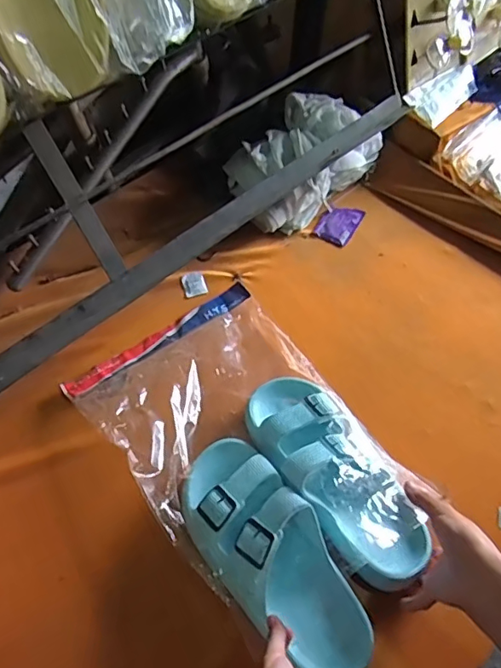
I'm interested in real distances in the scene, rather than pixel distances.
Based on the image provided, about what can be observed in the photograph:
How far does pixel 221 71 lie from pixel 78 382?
481 mm

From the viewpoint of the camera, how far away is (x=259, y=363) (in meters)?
0.649

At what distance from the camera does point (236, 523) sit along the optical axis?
0.500 m

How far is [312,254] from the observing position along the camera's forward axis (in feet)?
2.516

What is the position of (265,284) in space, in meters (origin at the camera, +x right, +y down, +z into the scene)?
(0.021, -0.070, 0.734)

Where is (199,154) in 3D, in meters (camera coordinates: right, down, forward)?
(-0.077, -0.271, 0.795)

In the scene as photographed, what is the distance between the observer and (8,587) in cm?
51.8

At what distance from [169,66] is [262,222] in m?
0.240

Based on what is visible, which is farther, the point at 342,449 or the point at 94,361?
the point at 94,361

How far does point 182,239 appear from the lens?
0.616 meters

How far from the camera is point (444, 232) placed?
0.783 m

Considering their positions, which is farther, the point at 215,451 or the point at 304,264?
the point at 304,264

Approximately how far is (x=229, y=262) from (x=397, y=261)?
242mm

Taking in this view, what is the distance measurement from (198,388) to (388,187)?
1.504 ft

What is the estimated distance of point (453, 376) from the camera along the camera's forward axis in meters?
0.668

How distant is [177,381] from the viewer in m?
0.636

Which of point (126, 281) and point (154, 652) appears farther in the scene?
point (126, 281)

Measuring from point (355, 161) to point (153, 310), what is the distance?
0.373m

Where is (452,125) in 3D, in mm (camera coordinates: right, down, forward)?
(321, -330, 833)

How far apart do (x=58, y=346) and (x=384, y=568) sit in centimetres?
39.4

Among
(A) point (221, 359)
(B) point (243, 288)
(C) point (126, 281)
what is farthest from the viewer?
(B) point (243, 288)

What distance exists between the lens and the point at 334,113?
76.7 cm

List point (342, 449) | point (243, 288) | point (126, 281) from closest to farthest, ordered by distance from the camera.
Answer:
1. point (342, 449)
2. point (126, 281)
3. point (243, 288)
